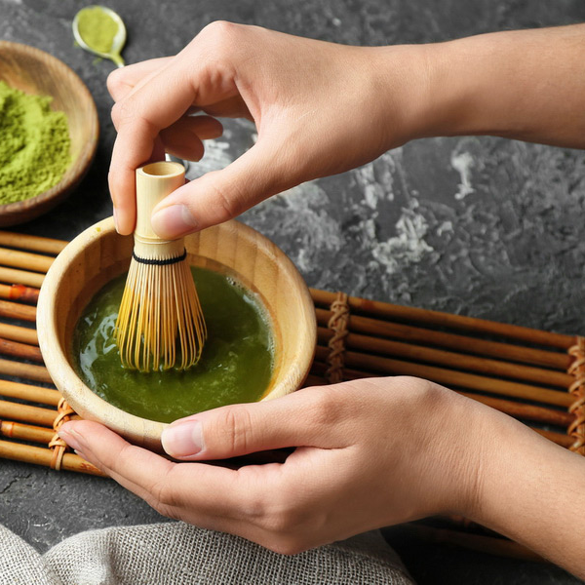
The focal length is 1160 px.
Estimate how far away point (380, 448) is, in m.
0.413
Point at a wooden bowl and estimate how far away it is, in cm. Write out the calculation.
Location: (203, 253)
Edge pixels: (37, 323), (310, 295)
Apparent size = sqrt((310 - 37)**2 + (323 - 295)**2) = 274 px
Physical size ~ 10.8 cm
Depth = focal length * physical size / apparent size = 1160 * 10.8 / 274 = 45.7 cm
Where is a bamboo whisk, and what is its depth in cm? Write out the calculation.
Location: (158, 287)
Edge pixels: (156, 164), (160, 369)
Apparent size = sqrt((160 - 156)**2 + (369 - 164)**2) = 205 px
Physical size ~ 8.1 cm
Depth = focal length * physical size / apparent size = 1160 * 8.1 / 205 = 45.8 cm
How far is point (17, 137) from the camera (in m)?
0.564
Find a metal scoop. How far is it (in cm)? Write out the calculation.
Location: (116, 38)
Edge pixels: (79, 11), (124, 65)
Apparent size = sqrt((124 - 79)**2 + (65 - 11)**2) = 70 px
Physical size ~ 3.7 cm
Depth = focal length * physical size / apparent size = 1160 * 3.7 / 70 = 61.3 cm
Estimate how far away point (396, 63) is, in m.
0.457
